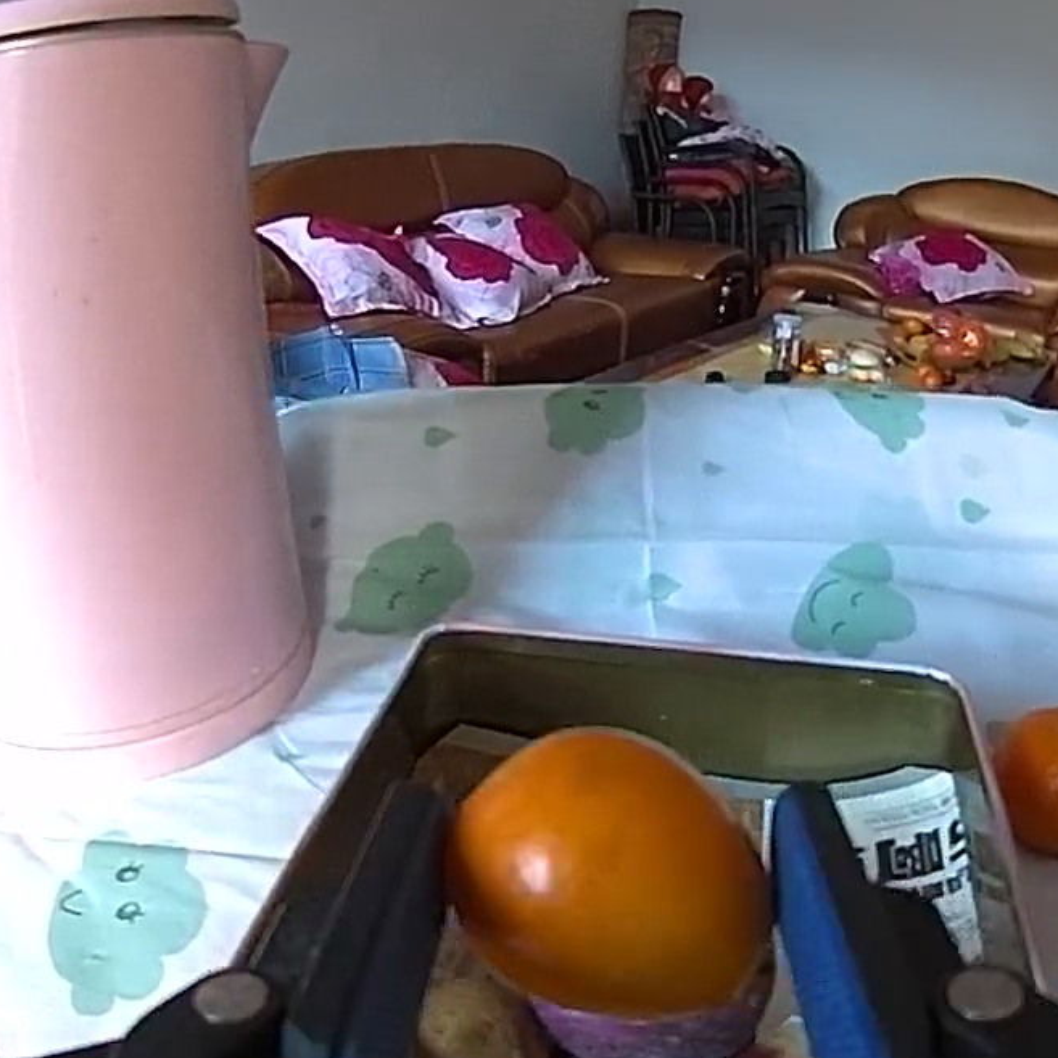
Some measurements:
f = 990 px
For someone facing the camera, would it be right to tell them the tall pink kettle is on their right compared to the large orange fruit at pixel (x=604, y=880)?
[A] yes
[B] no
A
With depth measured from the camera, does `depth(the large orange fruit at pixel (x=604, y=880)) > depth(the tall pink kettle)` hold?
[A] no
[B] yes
A
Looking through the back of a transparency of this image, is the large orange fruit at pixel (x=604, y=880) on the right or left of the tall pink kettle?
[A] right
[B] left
B
